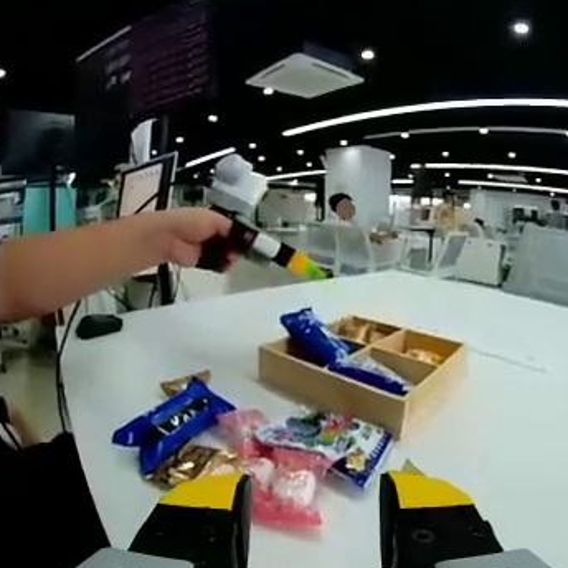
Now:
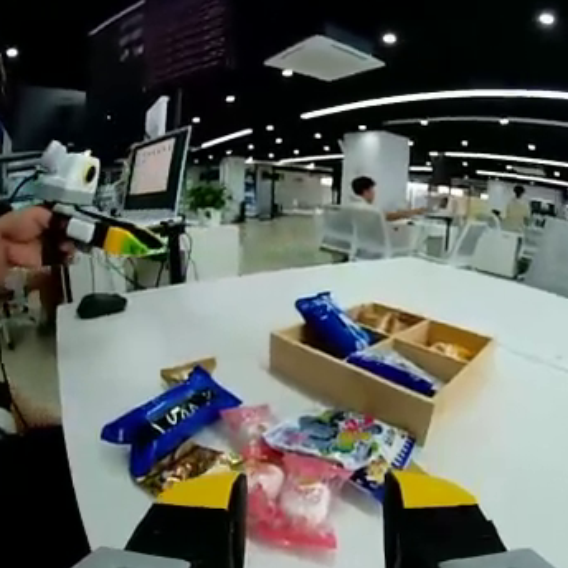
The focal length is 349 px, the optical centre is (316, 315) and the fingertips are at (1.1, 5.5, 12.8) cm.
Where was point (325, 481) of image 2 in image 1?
[310, 468]
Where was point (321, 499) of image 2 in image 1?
[306, 483]
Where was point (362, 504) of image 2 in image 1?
[344, 490]
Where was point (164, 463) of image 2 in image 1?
[169, 461]
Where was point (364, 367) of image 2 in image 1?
[342, 373]
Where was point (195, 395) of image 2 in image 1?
[194, 402]
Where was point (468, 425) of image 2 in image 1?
[443, 422]
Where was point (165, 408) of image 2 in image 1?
[168, 414]
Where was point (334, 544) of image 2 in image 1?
[319, 521]
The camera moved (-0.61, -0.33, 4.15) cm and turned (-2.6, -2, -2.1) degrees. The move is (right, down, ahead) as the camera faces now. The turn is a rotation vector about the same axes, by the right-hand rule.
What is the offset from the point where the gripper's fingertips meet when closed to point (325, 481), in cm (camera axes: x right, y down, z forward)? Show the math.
Match in image 1: (310, 468)
Lens distortion: large, but it has little effect on this depth
Without the rotation = (310, 468) rotated by (2.6, 2, 2.1) degrees = (317, 449)
Shift in y = 449 - 481 = -32 px
Pixels from centre = 449 - 315 = 134 px
Depth = (focal length * move down - pixels from centre * move ahead) / shift = (349 * (-0.33) - 134 * 4.15) / (-32) = (-115.17 - 556.1) / (-32) = -671.27 / (-32) = 21.0 cm
Right of the camera ≈ 0.6 cm
Down from the camera ≈ 10.8 cm
Offset = (right, down, depth) - fingertips = (0.6, 10.8, 21.0) - (1.1, 5.5, 12.8) = (-0.5, 5.3, 8.2) cm
Would closing now pinch that exact spot? no
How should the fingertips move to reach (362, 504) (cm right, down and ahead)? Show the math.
Match in image 1: (344, 490)
Lens distortion: too large to triangulate
Estimated depth ≈ 21.7 cm
Right of the camera ≈ 3.2 cm
Down from the camera ≈ 13.2 cm
Offset = (right, down, depth) - fingertips = (3.2, 13.2, 21.7) - (1.1, 5.5, 12.8) = (2.1, 7.7, 8.9) cm
Would closing now pinch that exact spot? no
